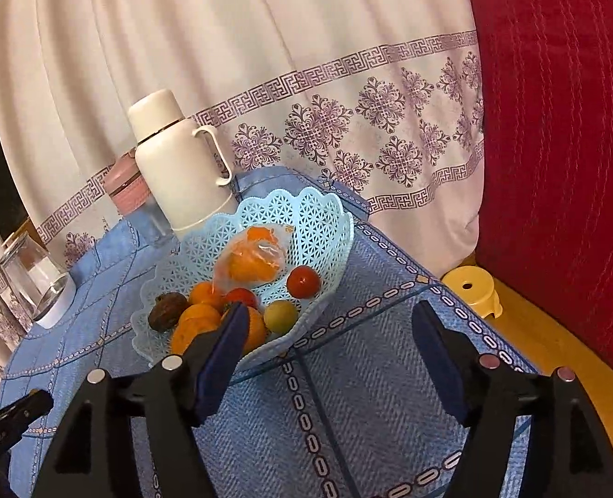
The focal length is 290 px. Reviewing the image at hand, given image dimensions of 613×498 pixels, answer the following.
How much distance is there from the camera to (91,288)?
0.45m

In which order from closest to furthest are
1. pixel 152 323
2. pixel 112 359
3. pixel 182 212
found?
pixel 152 323 < pixel 112 359 < pixel 182 212

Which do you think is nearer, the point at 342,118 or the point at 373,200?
the point at 342,118

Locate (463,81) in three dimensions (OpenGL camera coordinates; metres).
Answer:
(0.474, 0.510, -0.663)

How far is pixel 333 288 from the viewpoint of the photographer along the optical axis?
16.7 cm

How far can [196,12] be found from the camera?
421 mm

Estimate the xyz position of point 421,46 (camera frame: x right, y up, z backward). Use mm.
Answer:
(300, 540, -572)

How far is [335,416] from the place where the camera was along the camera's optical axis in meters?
0.15

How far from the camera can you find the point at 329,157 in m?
0.60

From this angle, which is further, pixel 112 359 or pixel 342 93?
pixel 342 93

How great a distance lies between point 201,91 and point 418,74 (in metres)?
0.56

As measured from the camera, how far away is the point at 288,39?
521mm

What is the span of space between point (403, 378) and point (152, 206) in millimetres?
472

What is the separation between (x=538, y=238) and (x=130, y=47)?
122.4cm

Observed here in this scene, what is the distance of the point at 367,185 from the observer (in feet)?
2.50

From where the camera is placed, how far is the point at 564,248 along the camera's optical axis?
57.9 cm

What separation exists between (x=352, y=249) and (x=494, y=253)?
0.91 meters
